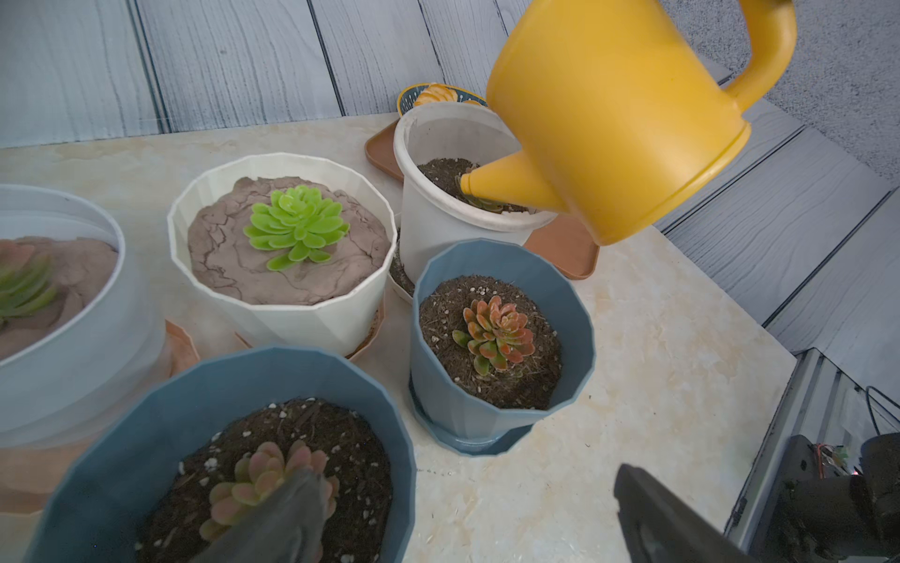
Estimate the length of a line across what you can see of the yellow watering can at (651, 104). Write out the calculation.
Real size ≈ 12.5 cm
Edges: (503, 48), (746, 141)
Size in the image = sqrt((746 - 503)^2 + (141 - 48)^2) = 260 px
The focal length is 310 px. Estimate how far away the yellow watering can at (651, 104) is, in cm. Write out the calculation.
Depth = focal length * real size / size in the image = 310 * 12.5 / 260 = 14.9 cm
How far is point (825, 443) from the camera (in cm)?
41.0
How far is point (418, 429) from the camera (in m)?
0.285
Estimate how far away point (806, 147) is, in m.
0.460
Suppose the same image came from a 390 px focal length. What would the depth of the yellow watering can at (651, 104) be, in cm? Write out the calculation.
Depth = focal length * real size / size in the image = 390 * 12.5 / 260 = 18.8 cm
